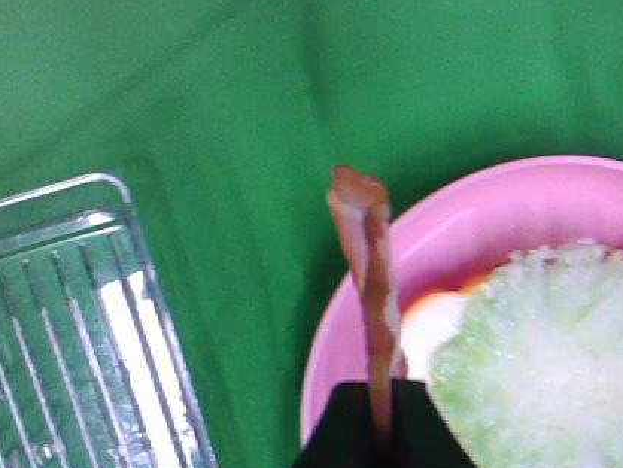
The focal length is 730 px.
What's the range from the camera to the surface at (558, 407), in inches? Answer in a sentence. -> Looking through the camera, the surface at (558, 407) is about 12 inches away.
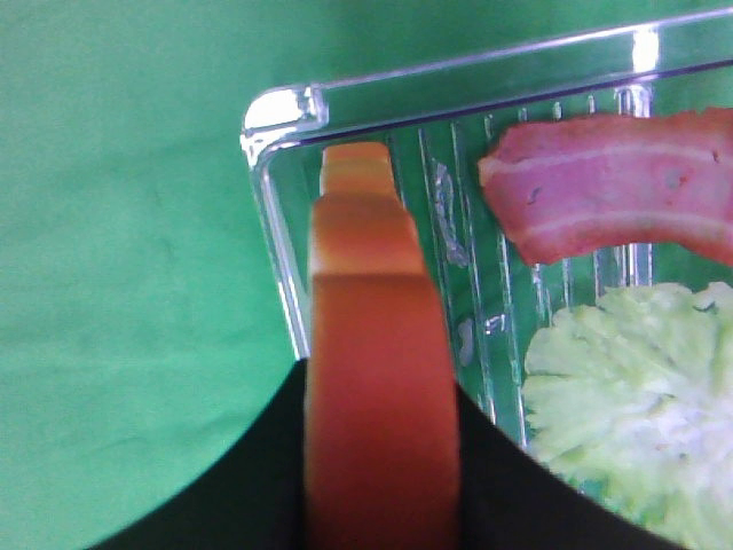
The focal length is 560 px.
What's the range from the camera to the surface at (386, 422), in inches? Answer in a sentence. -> Looking through the camera, the surface at (386, 422) is about 3 inches away.
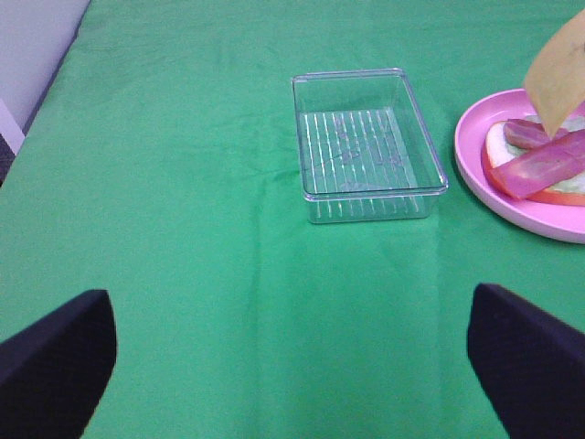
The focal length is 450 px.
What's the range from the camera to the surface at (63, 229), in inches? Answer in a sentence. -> Looking through the camera, the surface at (63, 229) is about 18 inches away.
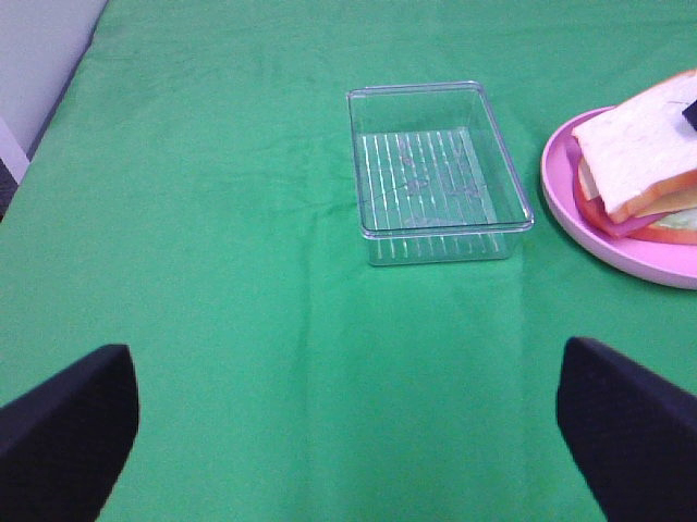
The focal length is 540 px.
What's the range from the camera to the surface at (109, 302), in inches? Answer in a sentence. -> Looking through the camera, the surface at (109, 302) is about 17 inches away.
